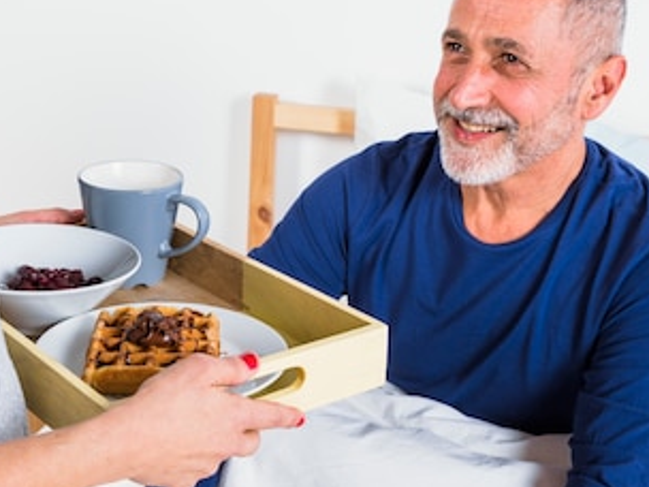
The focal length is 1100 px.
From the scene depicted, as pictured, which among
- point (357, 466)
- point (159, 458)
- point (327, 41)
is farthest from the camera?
point (327, 41)

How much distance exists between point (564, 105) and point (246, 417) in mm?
749

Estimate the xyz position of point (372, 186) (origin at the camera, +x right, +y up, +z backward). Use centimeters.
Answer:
(7, 8, -154)

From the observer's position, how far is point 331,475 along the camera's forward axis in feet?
4.38

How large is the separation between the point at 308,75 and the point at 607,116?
21.9 inches

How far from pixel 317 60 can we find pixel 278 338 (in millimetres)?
1159

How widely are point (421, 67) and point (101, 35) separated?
66 centimetres

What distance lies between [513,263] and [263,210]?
2.78ft

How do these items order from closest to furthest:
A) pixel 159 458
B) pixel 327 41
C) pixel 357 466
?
1. pixel 159 458
2. pixel 357 466
3. pixel 327 41

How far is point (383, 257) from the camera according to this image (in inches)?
59.1

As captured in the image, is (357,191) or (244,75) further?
(244,75)

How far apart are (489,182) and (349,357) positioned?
20.5 inches

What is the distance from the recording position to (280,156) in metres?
2.19

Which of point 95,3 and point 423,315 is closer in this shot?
point 423,315

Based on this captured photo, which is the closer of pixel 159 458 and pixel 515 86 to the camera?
pixel 159 458

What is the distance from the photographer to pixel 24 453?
693 millimetres

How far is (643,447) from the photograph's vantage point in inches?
50.4

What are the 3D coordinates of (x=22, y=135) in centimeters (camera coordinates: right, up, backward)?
(-65, 23, -233)

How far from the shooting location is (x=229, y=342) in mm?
1041

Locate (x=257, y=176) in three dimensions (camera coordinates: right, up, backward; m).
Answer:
(-0.13, 0.13, -2.16)

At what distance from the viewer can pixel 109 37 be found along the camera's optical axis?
86.8 inches

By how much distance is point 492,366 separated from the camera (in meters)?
1.45

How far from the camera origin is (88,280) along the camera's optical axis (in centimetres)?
109
